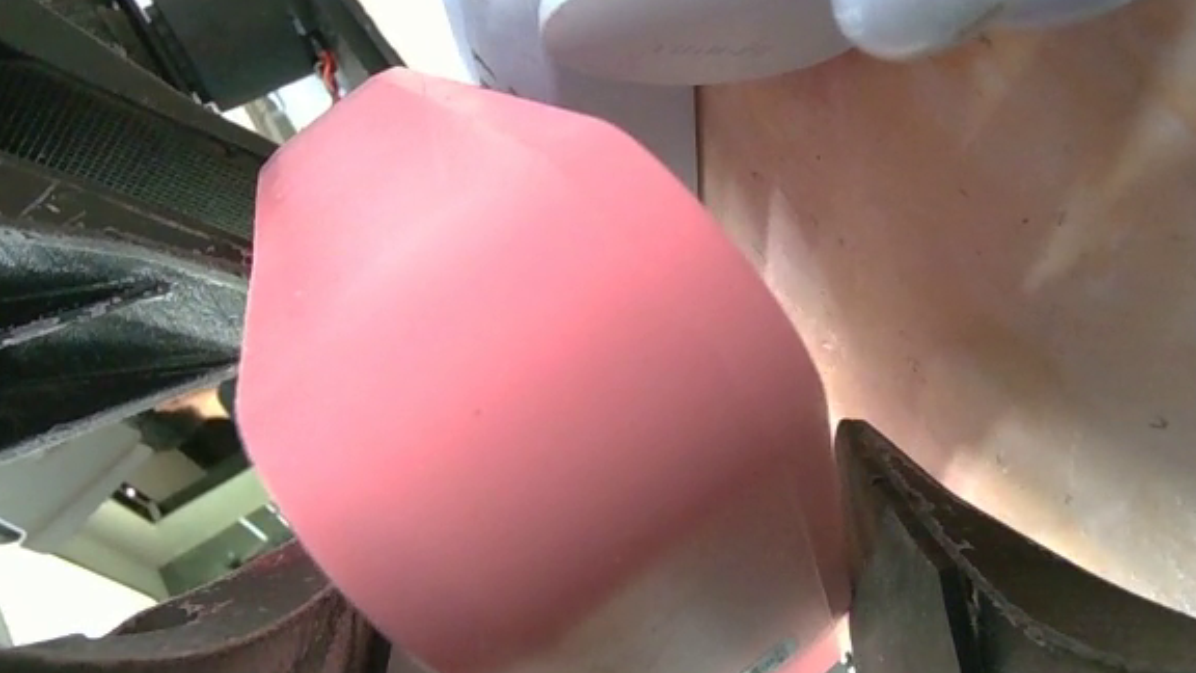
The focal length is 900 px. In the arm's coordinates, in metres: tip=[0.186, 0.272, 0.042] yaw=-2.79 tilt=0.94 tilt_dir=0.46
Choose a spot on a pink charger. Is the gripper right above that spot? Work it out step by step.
Pink charger: pixel (532, 418)
Where the gripper would land: (829, 332)
Offset right in the image ≈ 0.020 m (measured in the arm's xy plane; from this camera angle, the point appears left of the landing spot)
Offset up in the image ≈ 0.067 m (measured in the arm's xy plane; from this camera angle, the point appears below the landing spot)
Image right, in the arm's axes = (cos(yaw), sin(yaw)) = (cos(-2.79), sin(-2.79)) = (-0.939, -0.344)
Image up, in the arm's axes = (-sin(yaw), cos(yaw)) = (0.344, -0.939)
Move = offset right * image right + offset up * image up = 0.020 * (-0.939, -0.344) + 0.067 * (0.344, -0.939) = (0.004, -0.070) m
New position = tip + move = (0.186, 0.272) + (0.004, -0.070) = (0.190, 0.202) m
Distance to move = sqrt(0.004^2 + (-0.070)^2) = 0.070 m
Lined up (within 0.02 m)? 0.070 >= 0.02, so no
